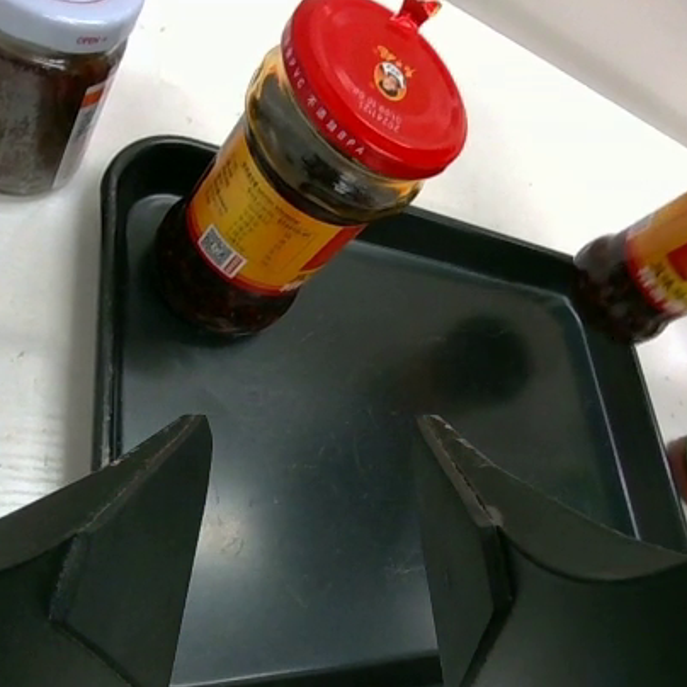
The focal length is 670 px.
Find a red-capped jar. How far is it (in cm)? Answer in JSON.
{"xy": [354, 116], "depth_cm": 18.5}
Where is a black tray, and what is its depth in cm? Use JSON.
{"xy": [441, 317], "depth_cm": 37.9}
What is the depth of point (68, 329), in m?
0.259
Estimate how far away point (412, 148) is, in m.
0.193
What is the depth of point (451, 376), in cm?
36.5
